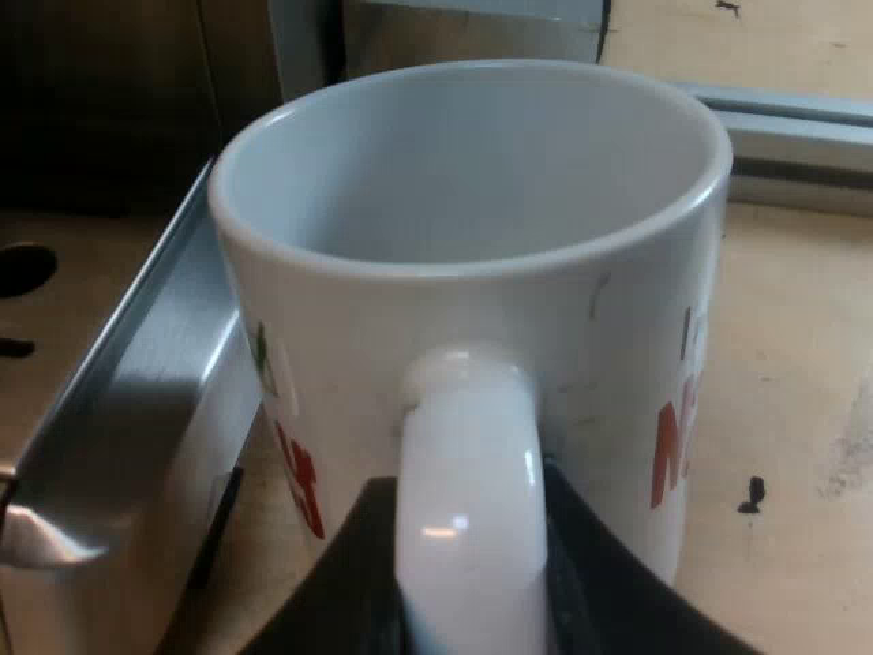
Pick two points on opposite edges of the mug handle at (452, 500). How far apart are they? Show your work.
True span ≈ 1.5 cm
Endpoints: (397, 502), (543, 499)
Span in pixels = √((543 - 397)² + (502 - 499)²) = 146 px
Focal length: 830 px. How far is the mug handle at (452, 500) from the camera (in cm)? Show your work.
Depth = focal length · true span / span in pixels = 830 · 1.5 / 146 = 8.5 cm
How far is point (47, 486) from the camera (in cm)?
15.9
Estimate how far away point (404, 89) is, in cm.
15.7
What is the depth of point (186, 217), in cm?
21.5
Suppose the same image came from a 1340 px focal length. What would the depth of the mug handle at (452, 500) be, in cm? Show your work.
Depth = focal length · true span / span in pixels = 1340 · 1.5 / 146 = 13.8 cm
